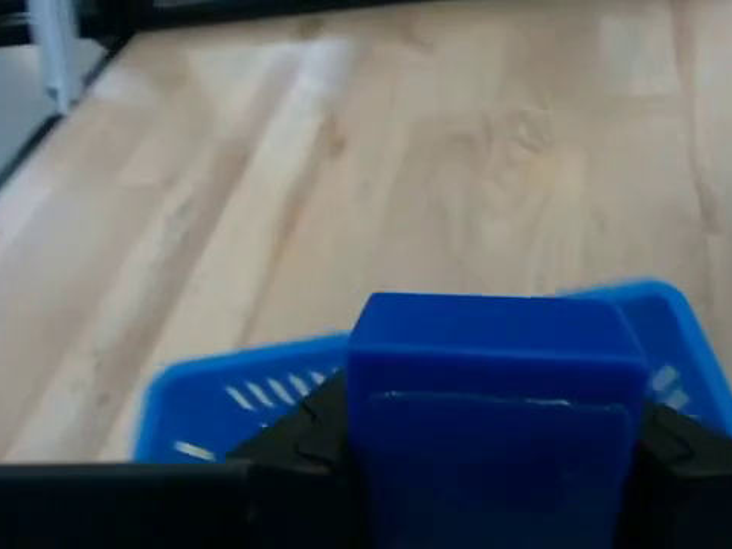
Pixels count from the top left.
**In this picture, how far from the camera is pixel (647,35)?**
269 millimetres

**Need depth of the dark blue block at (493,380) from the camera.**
58 millimetres

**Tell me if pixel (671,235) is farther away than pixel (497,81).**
nope

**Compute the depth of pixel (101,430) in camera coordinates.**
217 millimetres

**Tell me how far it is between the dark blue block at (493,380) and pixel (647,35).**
299 millimetres

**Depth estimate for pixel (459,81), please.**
292 millimetres

